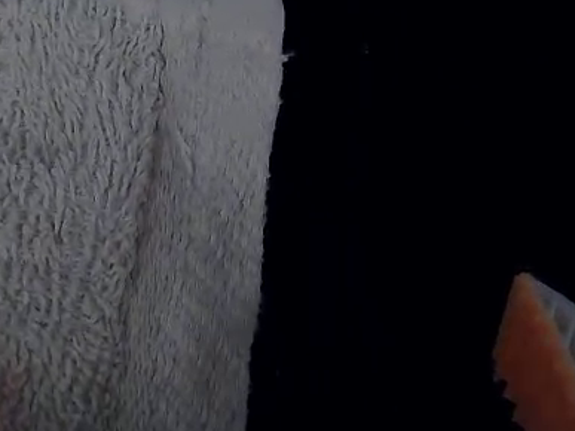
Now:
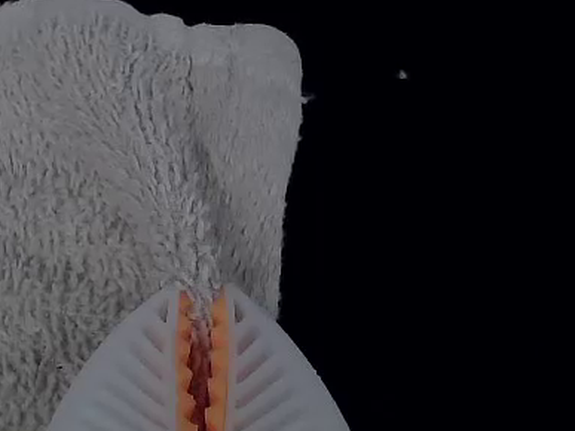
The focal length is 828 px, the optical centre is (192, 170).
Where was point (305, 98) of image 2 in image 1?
moved
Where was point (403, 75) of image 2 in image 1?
out of view
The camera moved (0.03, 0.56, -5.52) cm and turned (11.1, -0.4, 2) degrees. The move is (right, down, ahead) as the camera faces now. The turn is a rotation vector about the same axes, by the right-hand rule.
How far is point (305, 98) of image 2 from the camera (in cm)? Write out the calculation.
Same point in image 1: it moved, so can't triangulate
Depth by eye ≈ 18.4 cm
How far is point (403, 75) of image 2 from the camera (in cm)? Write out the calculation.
Same point in image 1: out of view, so can't triangulate
Depth by eye ≈ 20.4 cm
